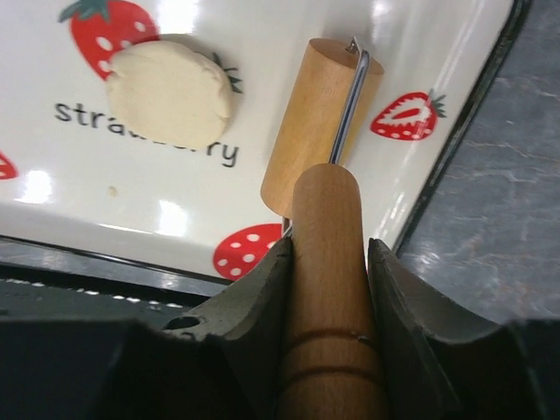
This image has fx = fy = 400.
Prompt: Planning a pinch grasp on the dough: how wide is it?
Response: ~68 mm

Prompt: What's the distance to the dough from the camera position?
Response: ~216 mm

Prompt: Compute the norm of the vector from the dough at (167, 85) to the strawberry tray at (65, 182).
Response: ~112 mm

